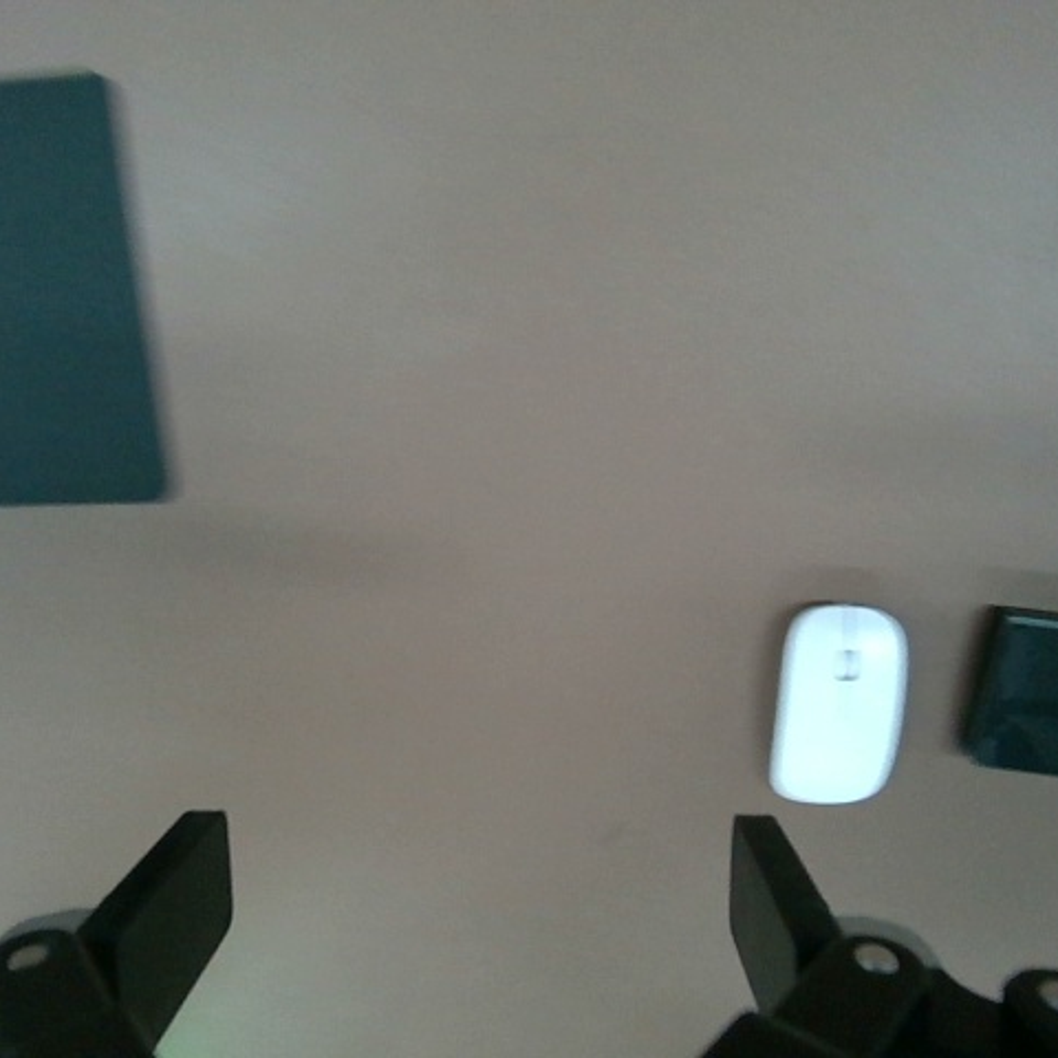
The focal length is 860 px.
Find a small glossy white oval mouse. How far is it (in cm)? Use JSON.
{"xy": [847, 651], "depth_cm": 42.3}
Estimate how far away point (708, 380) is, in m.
0.41
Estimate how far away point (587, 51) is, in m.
0.38
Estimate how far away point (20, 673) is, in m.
0.48
